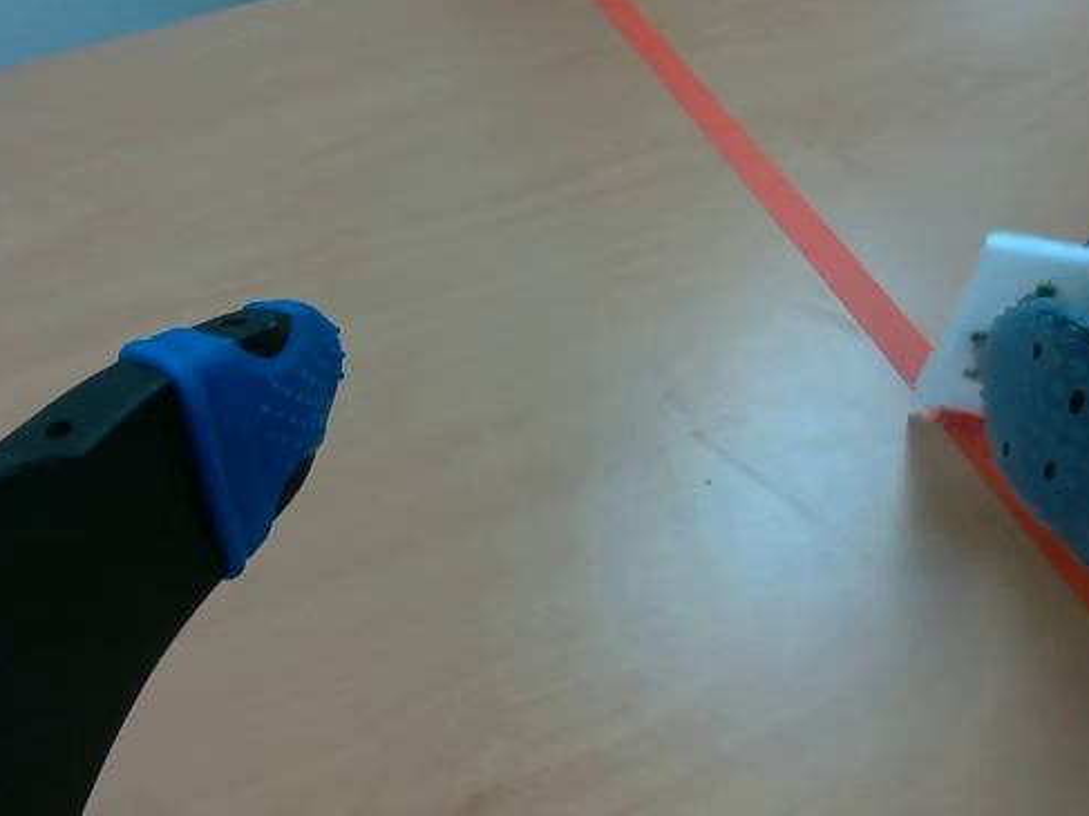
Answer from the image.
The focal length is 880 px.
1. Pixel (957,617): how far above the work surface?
about 0.0 centimetres
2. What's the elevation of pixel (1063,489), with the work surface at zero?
about 19.4 centimetres
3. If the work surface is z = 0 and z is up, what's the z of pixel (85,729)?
about 20.7 centimetres
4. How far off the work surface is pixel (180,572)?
about 20.4 centimetres
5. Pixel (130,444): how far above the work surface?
about 22.0 centimetres
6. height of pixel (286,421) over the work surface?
about 20.1 centimetres
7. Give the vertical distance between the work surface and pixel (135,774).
about 0.0 centimetres
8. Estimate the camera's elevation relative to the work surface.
about 28.6 centimetres
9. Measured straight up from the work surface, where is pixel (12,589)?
about 22.3 centimetres
